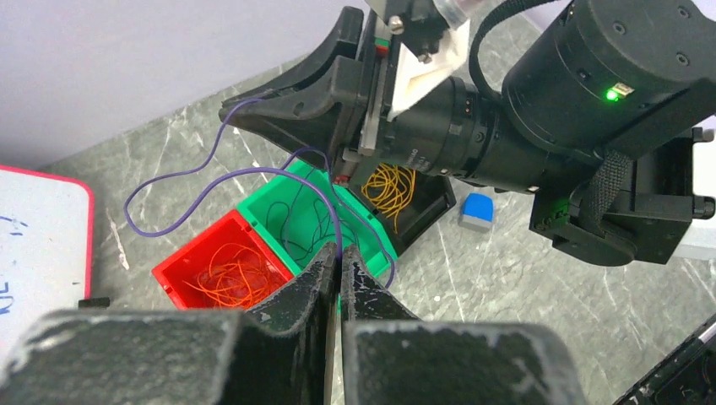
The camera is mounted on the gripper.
[request] The spot at pixel <83, 224> — depth? Give it in centimetres. Number only.
[reply] 47.9
[request] Work out how far the spot at pixel <375, 293> is from the camera's viewpoint. Give it in centimetres. Number only.
[reply] 9.0
[request] How far is the spot at pixel <638, 321> to the spot at pixel <254, 181>? Give it in centimetres. Number only.
[reply] 58.3
[request] Could you check if the spot at pixel <591, 379> is closer to the camera than 30cm? Answer yes or no.
[reply] No
[request] Check: the spot at pixel <279, 36> nearer than 120cm to camera? Answer yes or no.
[reply] Yes
[request] Could you estimate how far the spot at pixel <254, 181> is from the camera? Give it in centimetres. Number only.
[reply] 56.0
[request] Estimate the camera's range to the spot at pixel <638, 321>. Give it in centimetres. Number only.
[reply] 49.6
[request] i need the depth for the spot at pixel <492, 229>
Give it in centimetres. Number only.
[reply] 54.3
